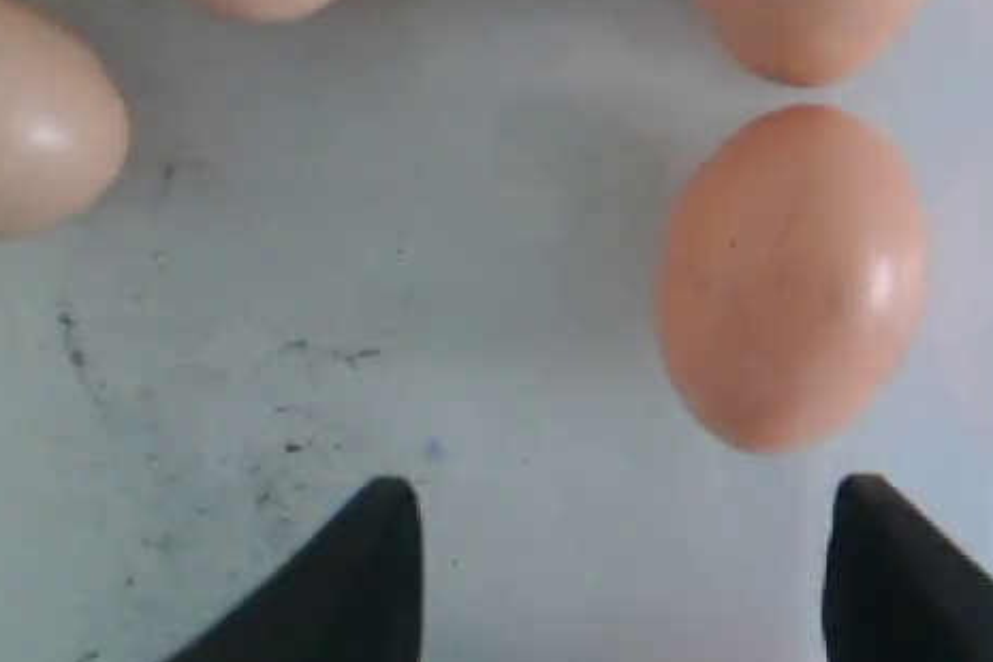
Query: How far away does the front-row egg seen at (41,122) sit from the point where this was shot (cm)? A rough figure will do.
Result: 16
Query: Quick one: is the front-row egg seen at (41,122) leftward of the tool tip?
Result: Yes.
Query: Work out whether, in its camera frame, the gripper shifts up or down to point straight at the front-row egg seen at (41,122).
Result: up
